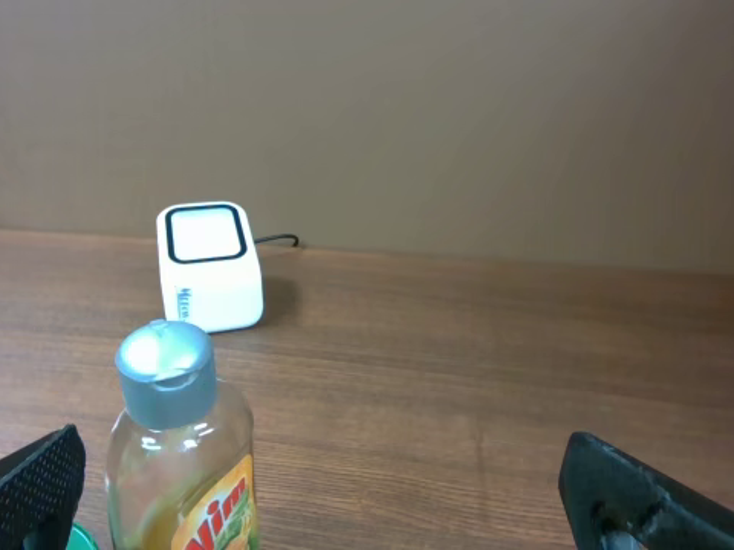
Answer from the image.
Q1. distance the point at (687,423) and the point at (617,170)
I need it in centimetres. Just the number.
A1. 29.2

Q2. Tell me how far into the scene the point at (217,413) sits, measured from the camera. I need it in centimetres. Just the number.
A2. 16.8

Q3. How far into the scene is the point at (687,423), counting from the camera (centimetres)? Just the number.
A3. 38.4

